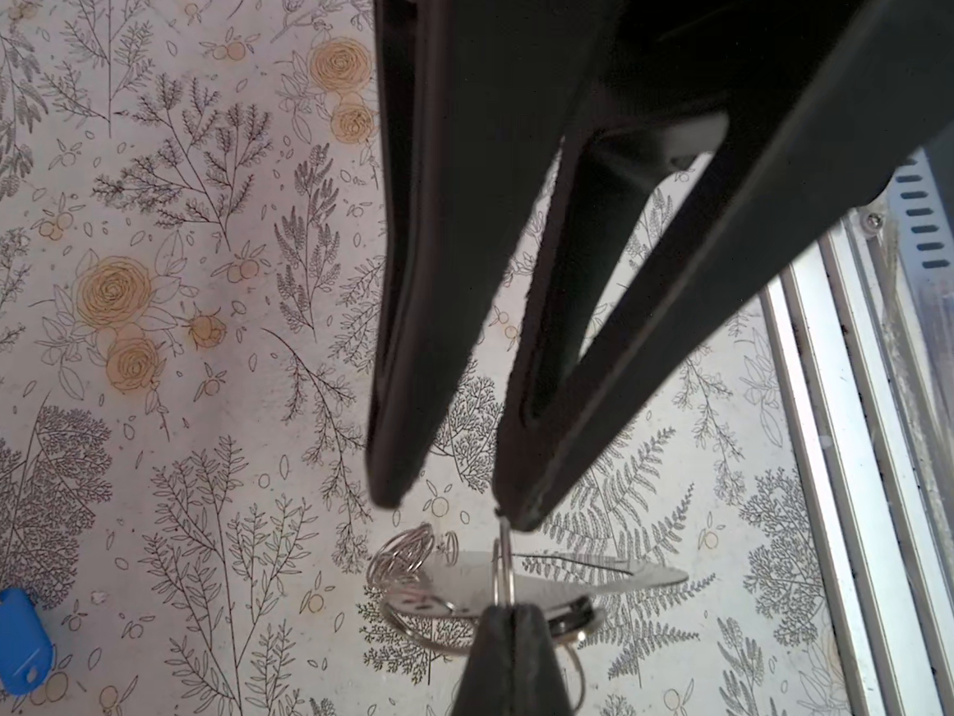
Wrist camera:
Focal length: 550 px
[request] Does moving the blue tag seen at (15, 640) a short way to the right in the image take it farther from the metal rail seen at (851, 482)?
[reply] No
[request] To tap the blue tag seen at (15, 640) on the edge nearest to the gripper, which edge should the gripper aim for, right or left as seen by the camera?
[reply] Right
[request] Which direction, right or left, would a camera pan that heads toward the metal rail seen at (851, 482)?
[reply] Right
